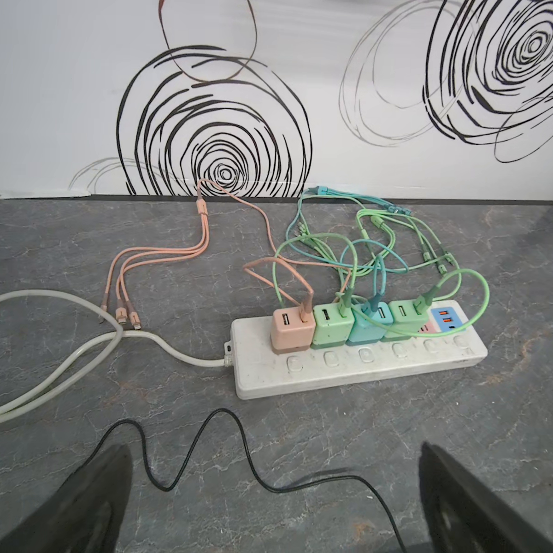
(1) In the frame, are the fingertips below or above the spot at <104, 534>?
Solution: above
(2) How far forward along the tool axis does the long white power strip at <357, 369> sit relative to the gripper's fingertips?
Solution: 0.196 m
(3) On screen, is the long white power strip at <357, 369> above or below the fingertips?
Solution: above
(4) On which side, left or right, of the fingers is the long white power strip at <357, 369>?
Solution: right
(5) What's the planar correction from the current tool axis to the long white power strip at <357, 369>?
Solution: right: 0.092 m, down: 0.142 m
